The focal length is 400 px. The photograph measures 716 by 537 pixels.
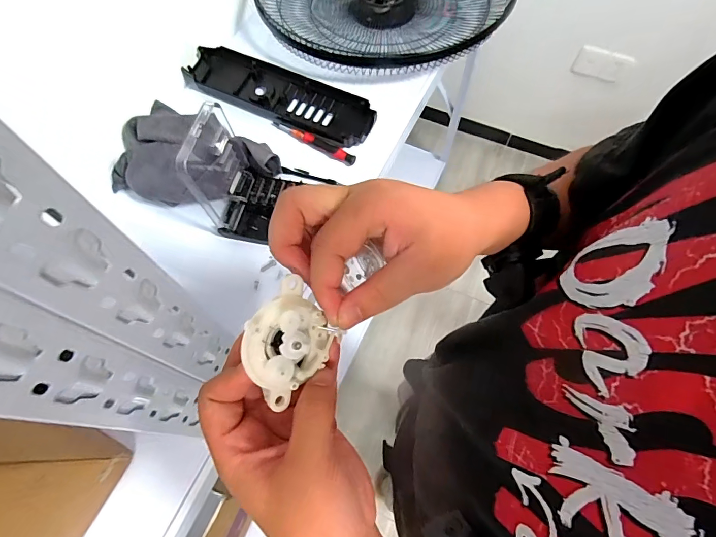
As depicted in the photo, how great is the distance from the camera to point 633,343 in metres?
0.195

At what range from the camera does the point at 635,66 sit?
1.320 metres

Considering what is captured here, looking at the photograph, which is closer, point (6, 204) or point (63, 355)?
point (6, 204)

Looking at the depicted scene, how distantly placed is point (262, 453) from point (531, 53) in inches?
63.02

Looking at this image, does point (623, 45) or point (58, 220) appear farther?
point (623, 45)

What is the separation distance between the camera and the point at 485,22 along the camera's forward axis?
2.472 feet

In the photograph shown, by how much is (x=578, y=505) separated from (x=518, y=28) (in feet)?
4.954

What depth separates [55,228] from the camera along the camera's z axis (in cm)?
17.4

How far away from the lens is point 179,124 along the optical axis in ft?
2.034

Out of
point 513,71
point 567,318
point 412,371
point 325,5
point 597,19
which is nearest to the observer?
point 567,318

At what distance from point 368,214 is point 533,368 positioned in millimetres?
151

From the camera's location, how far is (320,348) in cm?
22.5

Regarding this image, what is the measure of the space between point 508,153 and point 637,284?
5.623 feet

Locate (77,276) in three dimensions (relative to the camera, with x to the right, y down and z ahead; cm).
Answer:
(-13.8, 0.4, 19.6)

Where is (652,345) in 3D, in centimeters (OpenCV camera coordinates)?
(13.9, 3.6, 18.8)

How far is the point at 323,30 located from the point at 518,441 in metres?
0.752

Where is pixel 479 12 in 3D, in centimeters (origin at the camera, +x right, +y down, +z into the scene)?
(23.3, -49.0, 76.5)

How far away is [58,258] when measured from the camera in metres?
0.181

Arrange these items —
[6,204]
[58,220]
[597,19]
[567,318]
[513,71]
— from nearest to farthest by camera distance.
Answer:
[6,204], [58,220], [567,318], [597,19], [513,71]

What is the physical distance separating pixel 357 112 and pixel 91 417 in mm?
580

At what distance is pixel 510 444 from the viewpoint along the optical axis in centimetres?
24.5

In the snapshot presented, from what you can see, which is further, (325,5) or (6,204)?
(325,5)

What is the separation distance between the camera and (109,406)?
257 millimetres
